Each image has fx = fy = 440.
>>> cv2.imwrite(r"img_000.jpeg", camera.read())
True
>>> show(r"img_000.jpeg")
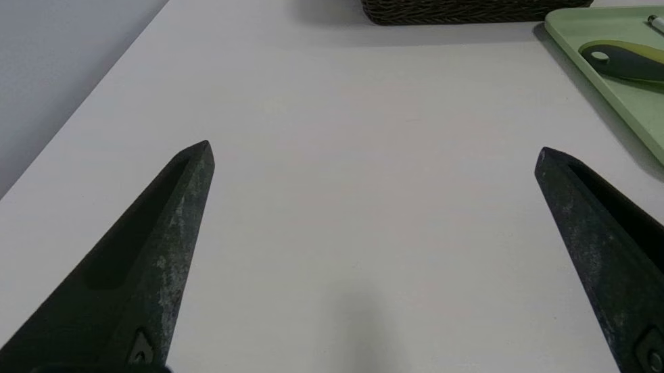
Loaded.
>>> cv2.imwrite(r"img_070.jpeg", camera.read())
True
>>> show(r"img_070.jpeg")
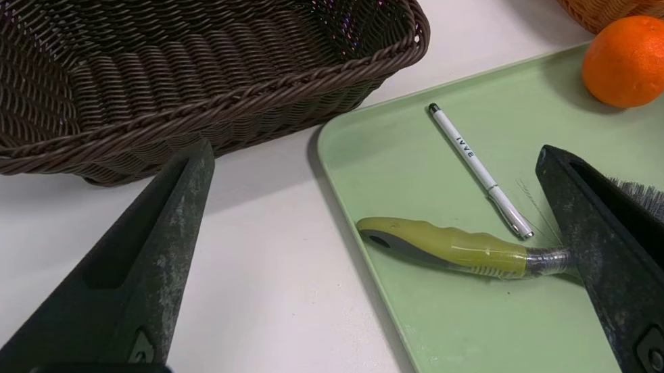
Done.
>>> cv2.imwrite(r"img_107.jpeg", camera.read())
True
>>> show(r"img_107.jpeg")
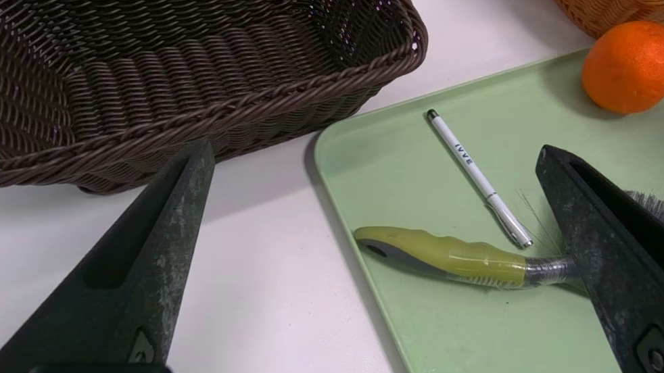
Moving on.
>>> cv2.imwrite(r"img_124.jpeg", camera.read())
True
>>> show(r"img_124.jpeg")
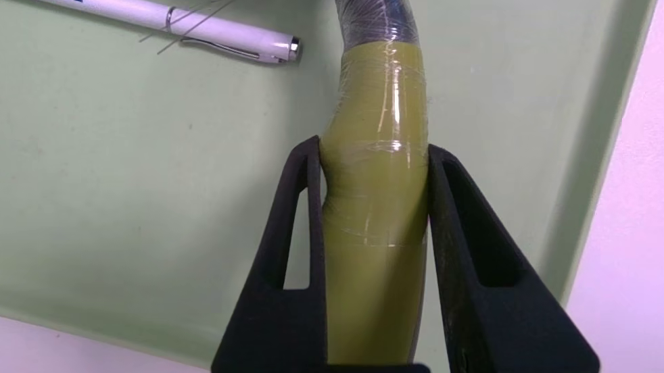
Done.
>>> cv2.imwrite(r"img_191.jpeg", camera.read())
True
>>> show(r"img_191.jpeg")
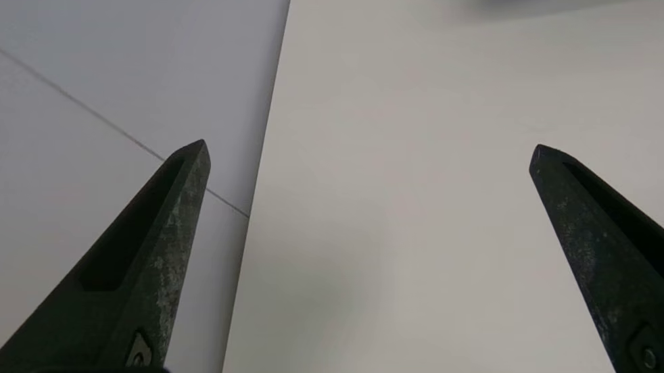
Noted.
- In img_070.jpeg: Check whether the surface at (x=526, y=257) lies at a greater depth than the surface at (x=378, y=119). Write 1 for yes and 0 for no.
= 0
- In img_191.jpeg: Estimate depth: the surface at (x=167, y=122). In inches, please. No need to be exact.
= 14
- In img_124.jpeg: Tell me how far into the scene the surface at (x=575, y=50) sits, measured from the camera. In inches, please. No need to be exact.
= 6
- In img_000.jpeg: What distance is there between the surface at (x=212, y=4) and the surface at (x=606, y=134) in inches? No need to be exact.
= 18
